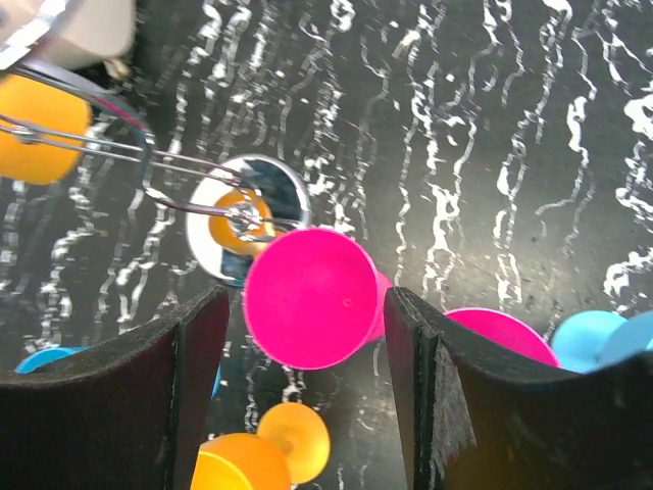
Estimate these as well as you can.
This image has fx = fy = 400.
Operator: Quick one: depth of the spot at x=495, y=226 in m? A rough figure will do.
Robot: 0.37 m.
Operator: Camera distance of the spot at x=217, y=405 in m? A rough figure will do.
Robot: 0.41 m.
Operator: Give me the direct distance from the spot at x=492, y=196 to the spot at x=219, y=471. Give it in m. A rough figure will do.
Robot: 0.32 m.
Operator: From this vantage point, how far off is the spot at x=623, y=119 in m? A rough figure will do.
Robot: 0.36 m.
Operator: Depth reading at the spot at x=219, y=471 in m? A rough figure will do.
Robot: 0.23 m.
